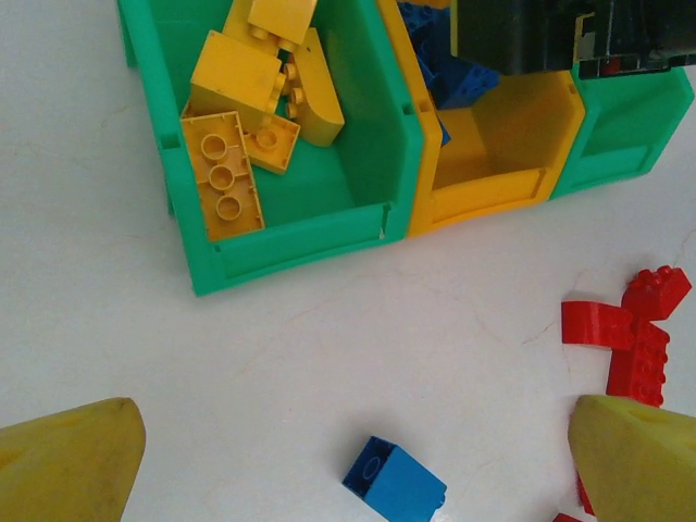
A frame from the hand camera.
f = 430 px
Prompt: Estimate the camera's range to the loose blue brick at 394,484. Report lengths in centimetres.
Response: ~21.8 cm

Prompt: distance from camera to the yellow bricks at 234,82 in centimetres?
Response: ~21.4 cm

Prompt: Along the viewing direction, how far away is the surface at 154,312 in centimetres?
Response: ~22.3 cm

